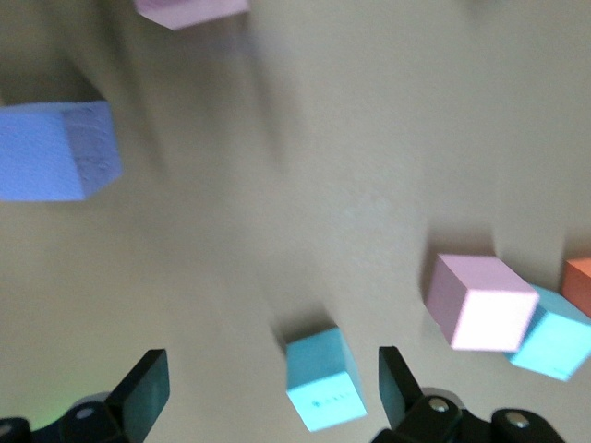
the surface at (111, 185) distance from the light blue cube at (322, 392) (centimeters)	26.2
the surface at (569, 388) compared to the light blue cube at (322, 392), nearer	light blue cube at (322, 392)
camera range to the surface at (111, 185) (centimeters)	30.4
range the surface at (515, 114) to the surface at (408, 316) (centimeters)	21.0
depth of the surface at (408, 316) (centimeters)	36.6
